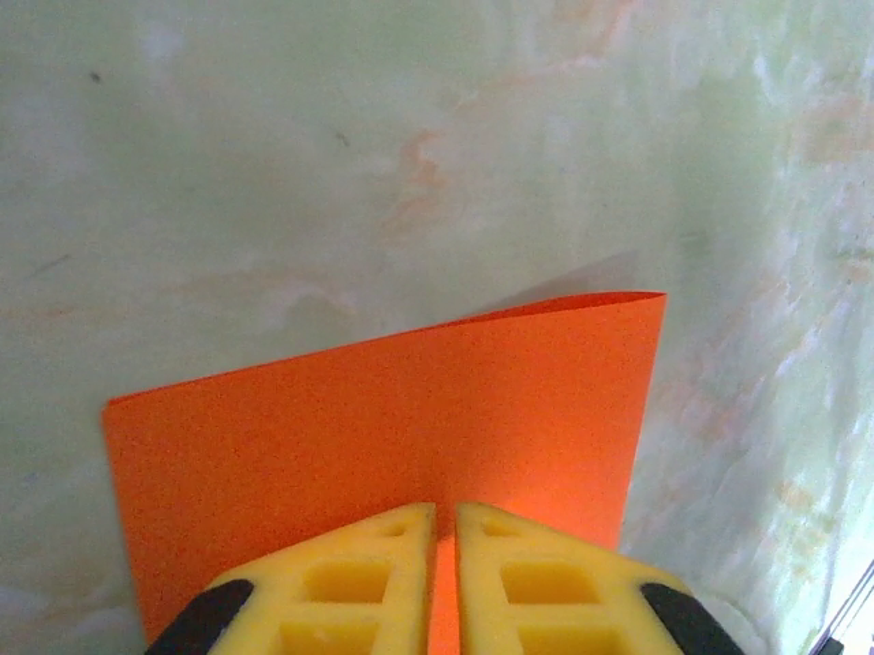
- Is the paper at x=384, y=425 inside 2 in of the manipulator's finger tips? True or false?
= true
